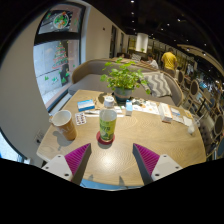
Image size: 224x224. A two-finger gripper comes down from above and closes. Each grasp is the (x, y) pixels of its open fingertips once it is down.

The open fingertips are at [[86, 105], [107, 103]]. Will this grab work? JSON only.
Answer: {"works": false, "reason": "finger_hits_object"}

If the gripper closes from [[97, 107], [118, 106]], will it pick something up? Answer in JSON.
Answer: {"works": true}

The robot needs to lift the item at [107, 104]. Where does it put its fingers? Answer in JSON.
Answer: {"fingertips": [[98, 106], [119, 109]]}

